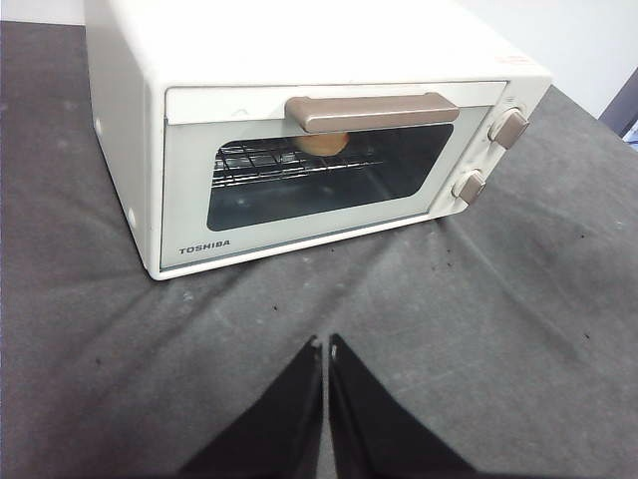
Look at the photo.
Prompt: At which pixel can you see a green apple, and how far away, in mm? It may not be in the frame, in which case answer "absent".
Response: absent

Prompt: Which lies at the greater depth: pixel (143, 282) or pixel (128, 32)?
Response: pixel (143, 282)

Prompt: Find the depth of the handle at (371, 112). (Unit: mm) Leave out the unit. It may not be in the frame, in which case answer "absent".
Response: 295

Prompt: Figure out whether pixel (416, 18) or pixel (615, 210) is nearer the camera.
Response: pixel (416, 18)

